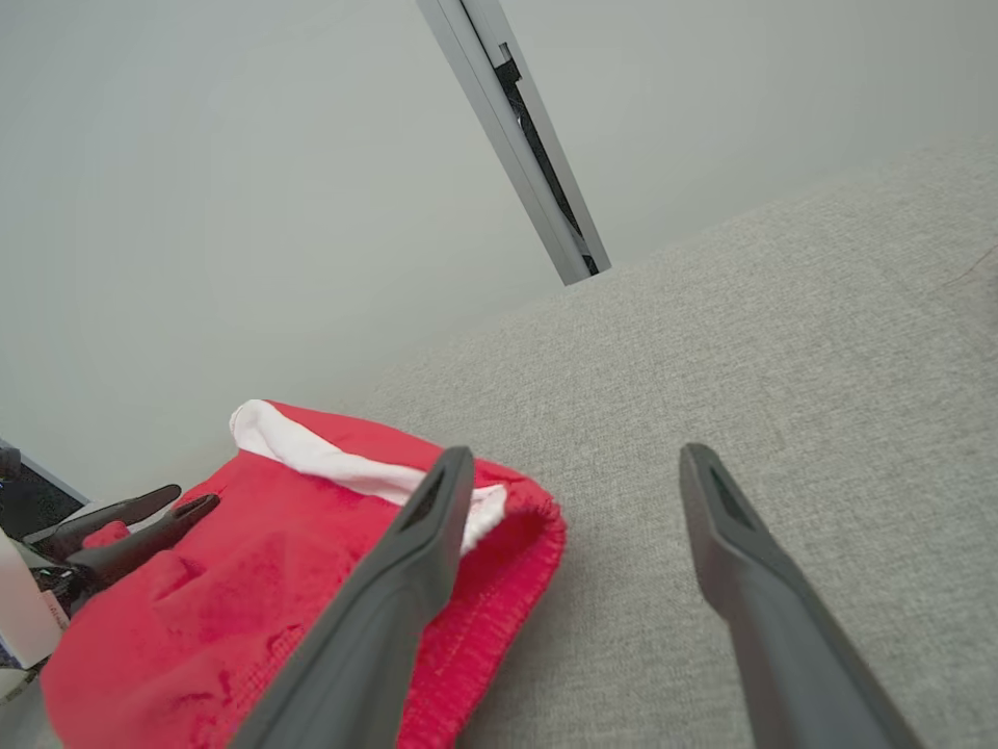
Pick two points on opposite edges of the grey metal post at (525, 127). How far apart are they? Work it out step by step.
Physical size ~ 6.5 cm
Opposite edges: (491, 145), (548, 116)
Apparent size = sqrt((548 - 491)**2 + (145 - 116)**2) = 64 px
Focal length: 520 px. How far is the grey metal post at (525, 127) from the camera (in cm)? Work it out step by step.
Distance from the camera = focal length * physical size / apparent size = 520 * 6.5 / 64 = 52.8 cm
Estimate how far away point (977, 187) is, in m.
0.23
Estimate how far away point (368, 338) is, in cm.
66.4
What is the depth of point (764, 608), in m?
0.07
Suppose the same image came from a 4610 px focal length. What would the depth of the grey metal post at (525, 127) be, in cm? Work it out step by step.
Distance from the camera = focal length * physical size / apparent size = 4610 * 6.5 / 64 = 468.2 cm
